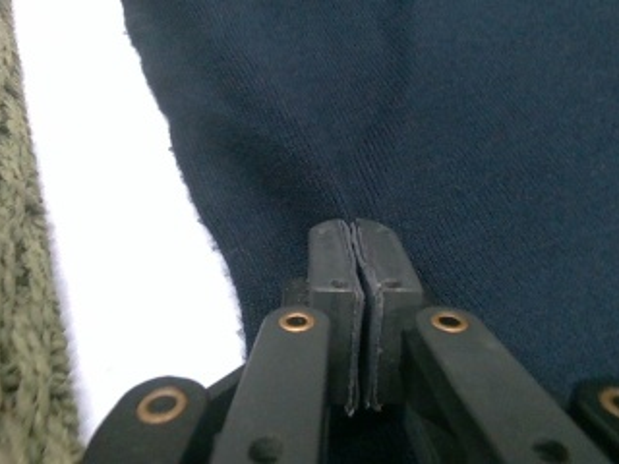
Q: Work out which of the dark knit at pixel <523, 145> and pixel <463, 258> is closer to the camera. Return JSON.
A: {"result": "pixel <463, 258>"}
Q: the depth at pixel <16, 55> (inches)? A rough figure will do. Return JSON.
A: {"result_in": 6}
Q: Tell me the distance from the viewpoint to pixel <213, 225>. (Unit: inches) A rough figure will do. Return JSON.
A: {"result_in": 4}
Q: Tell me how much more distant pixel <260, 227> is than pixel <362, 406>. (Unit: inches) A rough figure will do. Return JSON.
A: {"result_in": 1}
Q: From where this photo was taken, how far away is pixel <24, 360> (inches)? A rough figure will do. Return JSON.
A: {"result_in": 3}
